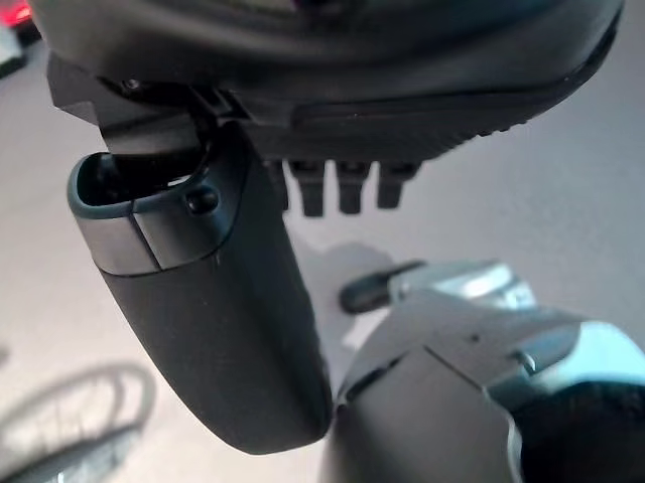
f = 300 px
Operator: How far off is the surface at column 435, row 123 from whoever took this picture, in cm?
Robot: Roughly 6.0 cm from the viewpoint.
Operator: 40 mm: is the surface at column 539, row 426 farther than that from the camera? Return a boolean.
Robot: True
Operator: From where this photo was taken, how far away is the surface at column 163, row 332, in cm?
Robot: About 7.1 cm.
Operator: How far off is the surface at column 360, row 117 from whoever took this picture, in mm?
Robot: Depth: 60 mm.
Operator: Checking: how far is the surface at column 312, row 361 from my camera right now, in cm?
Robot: Its depth is about 8.6 cm.
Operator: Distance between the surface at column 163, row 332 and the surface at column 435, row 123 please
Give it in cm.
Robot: They're about 7.5 cm apart.
